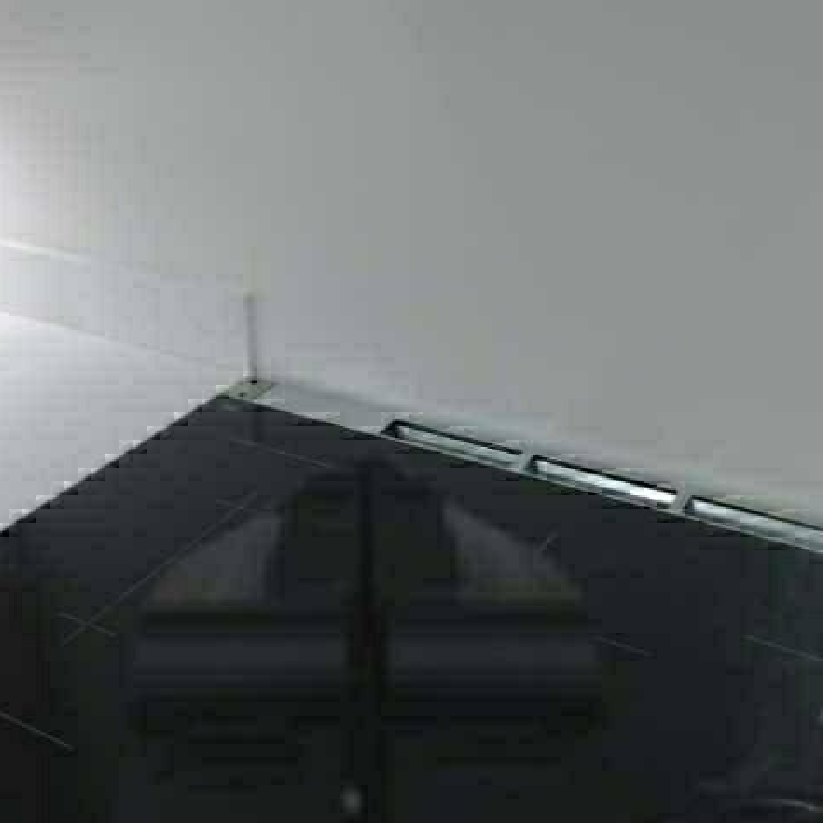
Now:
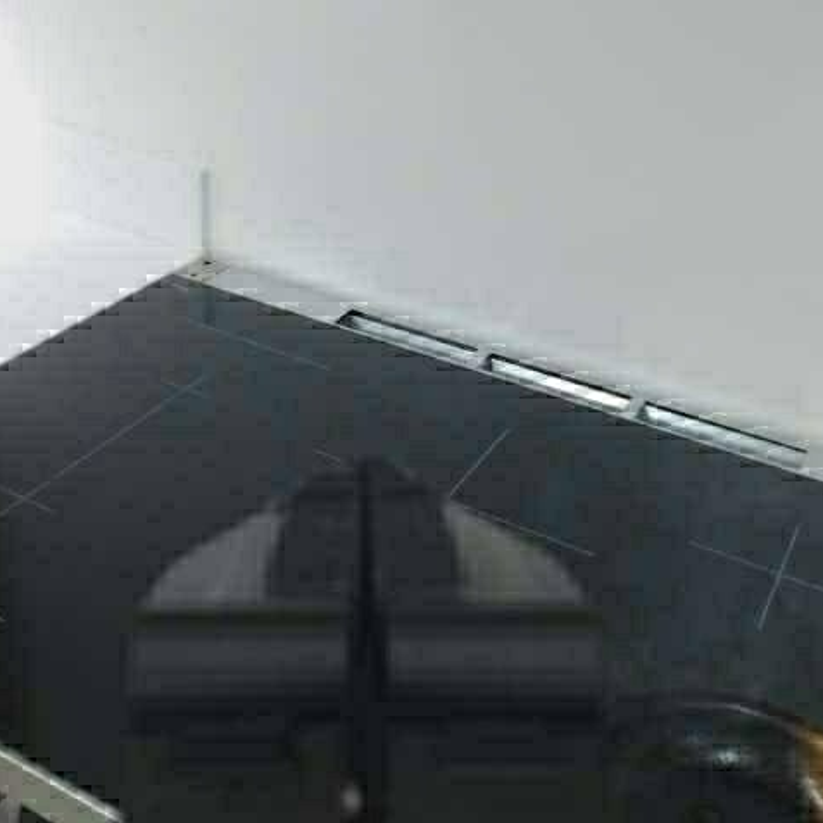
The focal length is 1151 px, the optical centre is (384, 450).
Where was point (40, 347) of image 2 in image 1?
[99, 472]
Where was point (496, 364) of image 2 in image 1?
[538, 466]
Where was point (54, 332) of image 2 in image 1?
[111, 457]
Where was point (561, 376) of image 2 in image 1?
[601, 473]
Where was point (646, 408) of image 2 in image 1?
[695, 502]
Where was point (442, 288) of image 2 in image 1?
[482, 395]
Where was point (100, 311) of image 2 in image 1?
[155, 435]
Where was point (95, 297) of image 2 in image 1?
[149, 422]
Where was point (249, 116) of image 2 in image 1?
[288, 241]
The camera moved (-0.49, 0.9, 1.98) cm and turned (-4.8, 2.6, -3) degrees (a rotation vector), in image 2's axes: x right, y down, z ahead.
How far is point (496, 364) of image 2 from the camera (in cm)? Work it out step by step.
In image 1: (538, 466)
Lens distortion: small
Without the rotation = (538, 466) rotated by (4.8, -2.6, 3) degrees = (487, 376)
Parallax in y = 376 - 364 = 12 px
Pixels from centre = 376 - 450 = -74 px
Depth = (focal length * move down - pixels from centre * move ahead) / parallax = (1151 * 0.9 - (-74) * 1.98) / 12 = (1035.9 - (-146.52)) / 12 = 1182.42 / 12 = 98.5 cm
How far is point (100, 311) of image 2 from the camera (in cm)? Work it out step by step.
In image 1: (155, 435)
Lens distortion: small
Without the rotation = (155, 435) rotated by (4.8, -2.6, 3) degrees = (103, 324)
Parallax in y = 324 - 311 = 13 px
Pixels from centre = 324 - 450 = -126 px
Depth = (focal length * move down - pixels from centre * move ahead) / parallax = (1151 * 0.9 - (-126) * 1.98) / 13 = (1035.9 - (-249.48)) / 13 = 1285.38 / 13 = 98.9 cm
